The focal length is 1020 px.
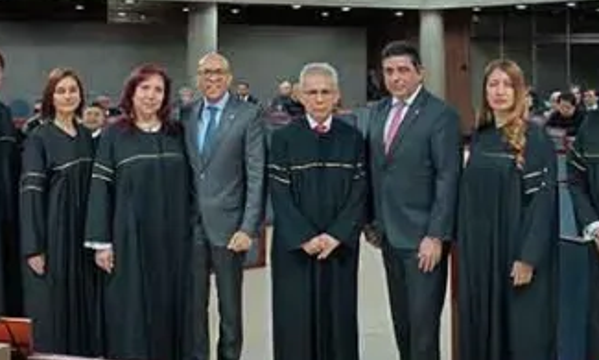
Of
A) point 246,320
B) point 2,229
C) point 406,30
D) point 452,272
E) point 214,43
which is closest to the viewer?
point 2,229

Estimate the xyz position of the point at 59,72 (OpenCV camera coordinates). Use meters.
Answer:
(-0.94, -0.42, 3.95)

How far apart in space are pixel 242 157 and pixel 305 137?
27 cm

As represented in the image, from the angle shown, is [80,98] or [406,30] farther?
[406,30]

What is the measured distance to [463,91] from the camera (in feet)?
61.2

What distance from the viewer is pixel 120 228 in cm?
390

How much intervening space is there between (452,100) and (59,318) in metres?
15.2

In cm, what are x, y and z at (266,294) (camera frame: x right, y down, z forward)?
(-22, 75, 668)

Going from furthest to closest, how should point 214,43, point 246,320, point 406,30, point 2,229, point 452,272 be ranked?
point 406,30, point 214,43, point 246,320, point 452,272, point 2,229

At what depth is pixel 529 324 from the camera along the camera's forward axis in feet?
12.8

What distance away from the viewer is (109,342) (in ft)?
13.0

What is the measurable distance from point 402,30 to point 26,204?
1592 centimetres

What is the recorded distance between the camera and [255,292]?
6.78 meters

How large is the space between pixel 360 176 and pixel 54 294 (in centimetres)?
129

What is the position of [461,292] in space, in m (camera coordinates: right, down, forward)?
(0.63, 0.44, 4.01)

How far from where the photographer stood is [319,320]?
4155 mm

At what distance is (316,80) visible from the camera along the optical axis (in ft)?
13.4

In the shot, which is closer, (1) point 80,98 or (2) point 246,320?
(1) point 80,98

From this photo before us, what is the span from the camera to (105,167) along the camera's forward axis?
391 cm

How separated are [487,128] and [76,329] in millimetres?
1765

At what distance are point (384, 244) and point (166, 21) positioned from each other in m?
13.6

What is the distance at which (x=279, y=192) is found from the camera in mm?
4120

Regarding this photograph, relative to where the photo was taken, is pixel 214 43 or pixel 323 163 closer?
pixel 323 163
